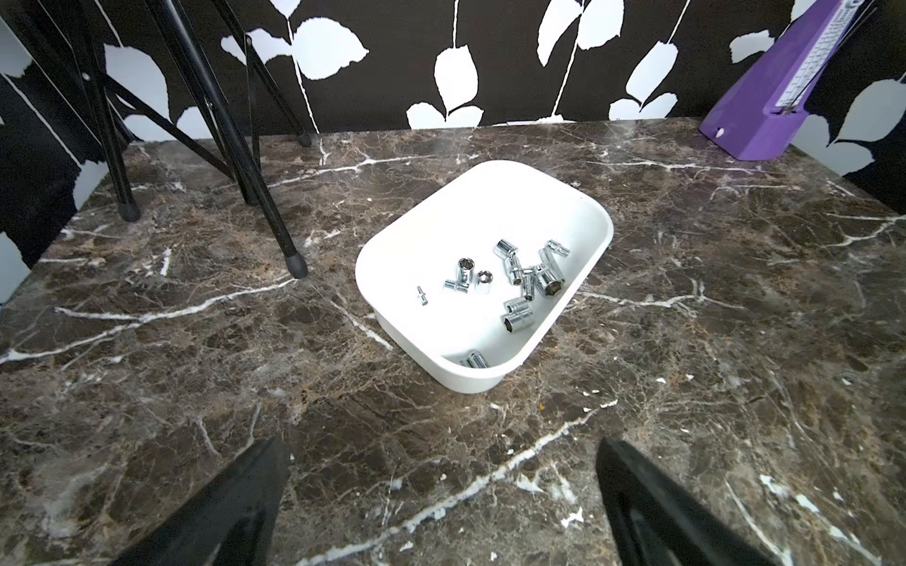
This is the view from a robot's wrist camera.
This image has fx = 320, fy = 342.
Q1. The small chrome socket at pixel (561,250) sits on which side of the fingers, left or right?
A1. Relative to the end effector, the small chrome socket at pixel (561,250) falls on the right.

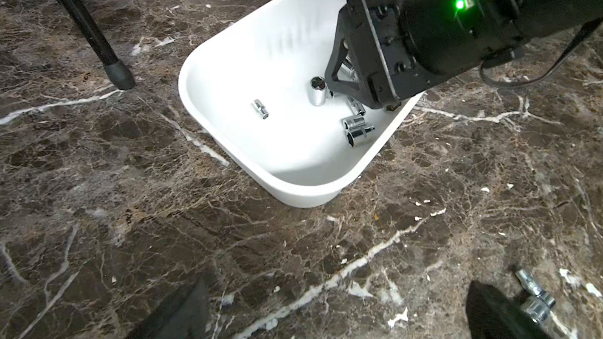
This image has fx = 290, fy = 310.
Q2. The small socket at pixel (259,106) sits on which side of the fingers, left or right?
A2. Relative to the end effector, the small socket at pixel (259,106) falls on the left.

